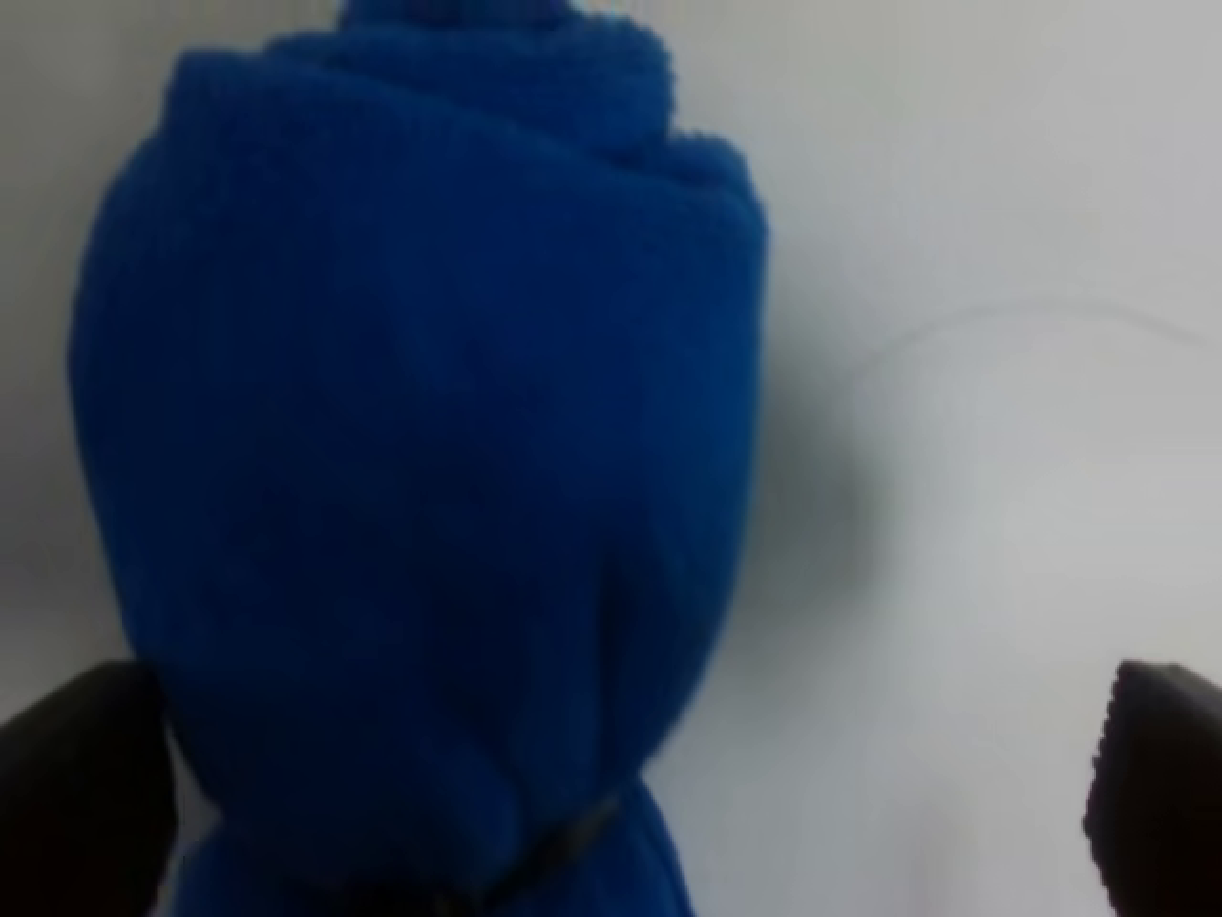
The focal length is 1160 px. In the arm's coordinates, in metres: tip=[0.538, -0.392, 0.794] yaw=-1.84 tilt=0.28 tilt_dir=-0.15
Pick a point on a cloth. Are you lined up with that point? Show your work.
Cloth: at (413, 354)
Going straight down, the gripper lands at: (632, 634)
Offset right in the picture ≈ -0.021 m
Offset up in the picture ≈ 0.041 m
Picture right, in the arm's axes = (cos(yaw), sin(yaw)) = (cos(-1.84), sin(-1.84)) = (-0.266, -0.964)
Picture up, in the arm's axes = (-sin(yaw), cos(yaw)) = (0.964, -0.266)
Move = offset right × picture right + offset up × picture up = -0.021 × (-0.266, -0.964) + 0.041 × (0.964, -0.266) = (0.045, 0.009) m
Goal = tip + move = (0.538, -0.392) + (0.045, 0.009) = (0.583, -0.383) m
Length of the move = √(0.045² + 0.009²) = 0.046 m
Lined up (within 0.02 m)? 0.046 ≥ 0.02, so no
